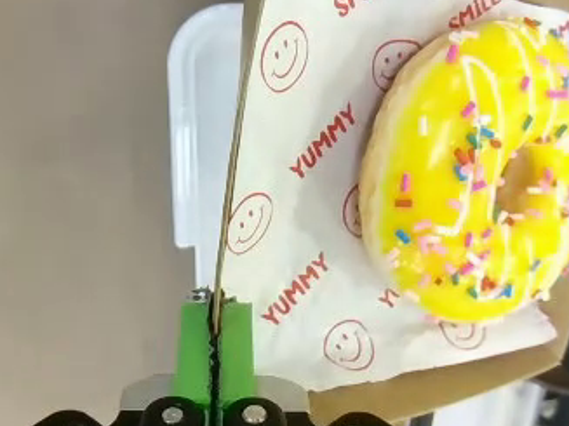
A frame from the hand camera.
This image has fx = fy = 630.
Could you tell me how far apart the yellow donut located at <486, 190> and the point at <495, 197> really are? Give it in mm. Number only.
19

Could you tell me how far apart the point at <178, 286> and the point at <61, 233> really are? Give it in mm. Number only.
105

Could you tell me how far apart the point at <180, 113> and the point at <153, 26> really are? Give it in mm. Number only.
70

